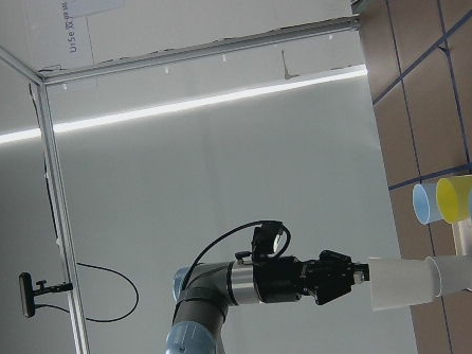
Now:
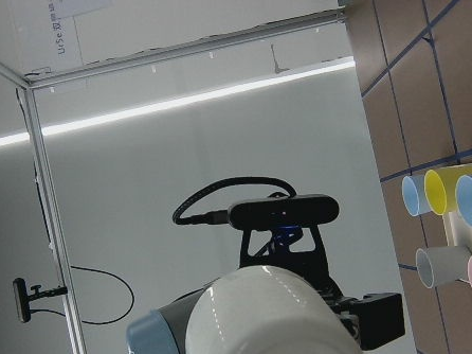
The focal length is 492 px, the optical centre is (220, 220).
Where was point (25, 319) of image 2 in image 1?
[30, 314]
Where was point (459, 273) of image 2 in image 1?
[468, 283]
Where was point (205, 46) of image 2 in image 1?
[218, 48]
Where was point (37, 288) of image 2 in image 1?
[42, 284]
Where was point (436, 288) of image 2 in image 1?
[443, 298]
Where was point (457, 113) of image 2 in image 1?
[471, 123]
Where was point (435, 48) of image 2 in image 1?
[450, 57]
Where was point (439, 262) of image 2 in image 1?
[448, 271]
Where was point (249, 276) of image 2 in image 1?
moved
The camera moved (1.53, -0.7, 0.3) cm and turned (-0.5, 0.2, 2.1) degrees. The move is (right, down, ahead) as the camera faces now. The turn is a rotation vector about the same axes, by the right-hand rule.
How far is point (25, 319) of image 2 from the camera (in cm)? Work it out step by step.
In image 1: (30, 314)
Lens distortion: small
Without the rotation = (30, 314) rotated by (0.5, -0.2, -2.1) degrees = (32, 317)
Disparity in x = 32 - 25 = 7 px, too small to triangulate
Estimated depth ≈ 133.4 cm
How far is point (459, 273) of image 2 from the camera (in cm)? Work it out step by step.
In image 1: (468, 283)
Lens distortion: small
Without the rotation = (468, 283) rotated by (0.5, -0.2, -2.1) degrees = (468, 269)
Disparity in x = 468 - 459 = 9 px, too small to triangulate
Estimated depth ≈ 90.6 cm
